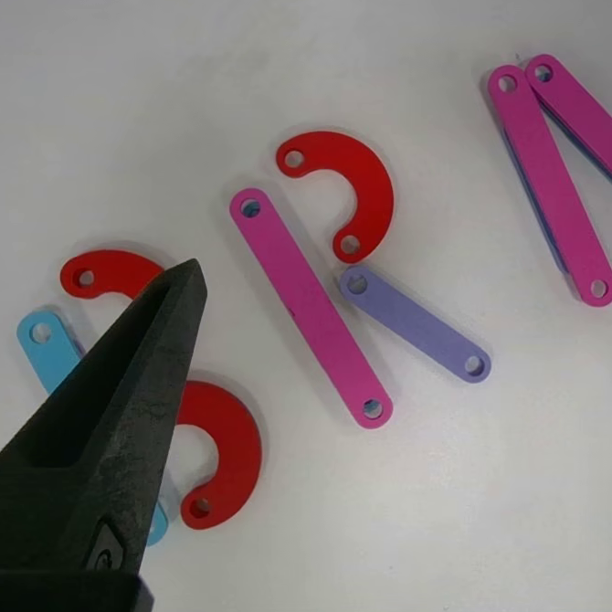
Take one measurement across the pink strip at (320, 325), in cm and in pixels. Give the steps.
Real size ≈ 13.1 cm
Endpoints: (240, 192), (381, 425)
Size in the image = √((381 - 240)² + (425 - 192)²) = 272 px
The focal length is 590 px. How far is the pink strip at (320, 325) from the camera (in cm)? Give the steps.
Depth = focal length · real size / size in the image = 590 · 13.1 / 272 = 28.4 cm
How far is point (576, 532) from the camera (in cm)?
30.3
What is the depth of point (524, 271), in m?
0.304
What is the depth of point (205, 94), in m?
0.291
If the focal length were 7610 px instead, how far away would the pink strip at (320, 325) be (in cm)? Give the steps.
Depth = focal length · real size / size in the image = 7610 · 13.1 / 272 = 366.5 cm
